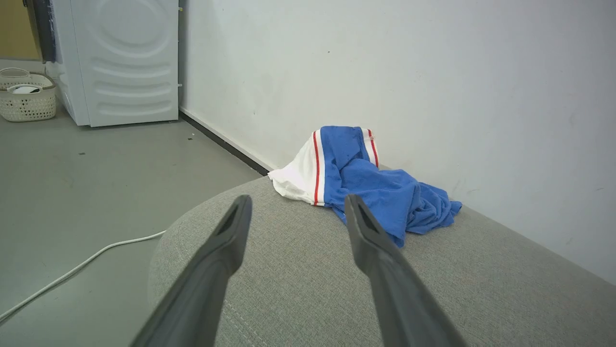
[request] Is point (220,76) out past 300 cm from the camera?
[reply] no
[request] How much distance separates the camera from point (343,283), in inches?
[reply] 10.2 in
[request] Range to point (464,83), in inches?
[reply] 22.3 in
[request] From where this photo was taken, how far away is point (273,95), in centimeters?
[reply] 99.0 cm
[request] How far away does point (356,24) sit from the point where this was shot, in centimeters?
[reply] 69.8 cm
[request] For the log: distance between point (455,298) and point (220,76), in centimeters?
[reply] 126.5 cm
